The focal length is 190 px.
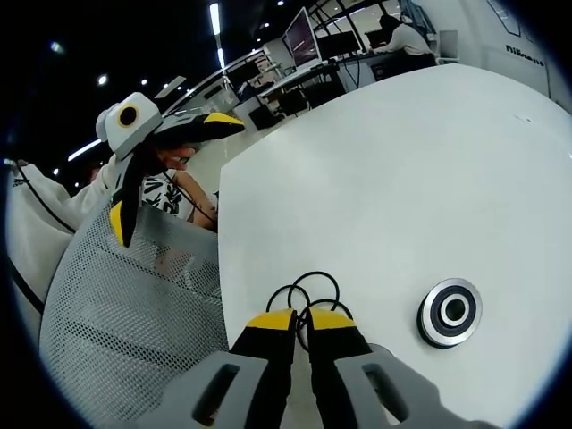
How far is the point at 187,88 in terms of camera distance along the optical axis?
12.589 ft

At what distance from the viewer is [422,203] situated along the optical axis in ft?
0.47

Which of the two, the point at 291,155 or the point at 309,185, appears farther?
the point at 291,155

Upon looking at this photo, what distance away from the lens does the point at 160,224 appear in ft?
0.69

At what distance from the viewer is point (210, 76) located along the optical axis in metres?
3.88

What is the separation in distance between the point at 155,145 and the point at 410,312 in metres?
0.31

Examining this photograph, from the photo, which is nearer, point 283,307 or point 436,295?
point 436,295

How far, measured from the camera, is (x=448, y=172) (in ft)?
0.47

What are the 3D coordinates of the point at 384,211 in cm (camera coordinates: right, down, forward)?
(8.1, -0.7, 15.8)

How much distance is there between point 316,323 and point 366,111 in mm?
383

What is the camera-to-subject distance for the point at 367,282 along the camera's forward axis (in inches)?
4.96

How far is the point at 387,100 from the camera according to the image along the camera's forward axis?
0.32 meters

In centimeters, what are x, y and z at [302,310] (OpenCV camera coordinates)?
(0.6, 7.1, 13.5)

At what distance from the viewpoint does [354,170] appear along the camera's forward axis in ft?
0.70

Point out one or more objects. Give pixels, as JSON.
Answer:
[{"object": "mesh chair", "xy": [117, 313]}]

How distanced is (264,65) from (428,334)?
5696mm

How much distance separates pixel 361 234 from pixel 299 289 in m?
0.07

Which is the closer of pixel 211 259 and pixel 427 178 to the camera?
pixel 427 178
